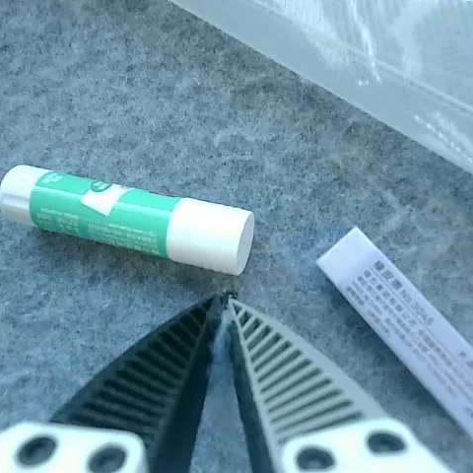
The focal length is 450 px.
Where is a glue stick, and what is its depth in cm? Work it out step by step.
Location: (124, 218)
Endpoints: (0, 185), (251, 245)
Apparent size = √((251 − 0)² + (245 − 185)²) = 258 px
Actual size ≈ 8.8 cm
Depth = focal length × actual size / apparent size = 450 × 8.8 / 258 = 15.3 cm
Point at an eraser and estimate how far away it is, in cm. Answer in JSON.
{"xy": [420, 330], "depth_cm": 12.5}
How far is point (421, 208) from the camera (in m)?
0.139
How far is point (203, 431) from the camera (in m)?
0.146
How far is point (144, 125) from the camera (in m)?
0.160
